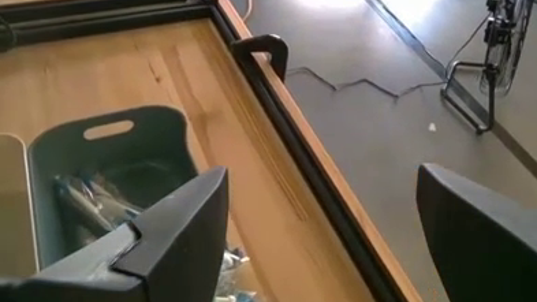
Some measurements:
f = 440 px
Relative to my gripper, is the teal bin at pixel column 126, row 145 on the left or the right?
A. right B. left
B. left
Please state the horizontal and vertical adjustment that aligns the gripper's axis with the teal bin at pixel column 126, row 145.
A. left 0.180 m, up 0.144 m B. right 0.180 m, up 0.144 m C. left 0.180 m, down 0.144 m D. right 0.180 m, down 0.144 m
C. left 0.180 m, down 0.144 m
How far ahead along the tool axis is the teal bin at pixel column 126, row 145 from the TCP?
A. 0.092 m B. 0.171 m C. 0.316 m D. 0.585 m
C. 0.316 m
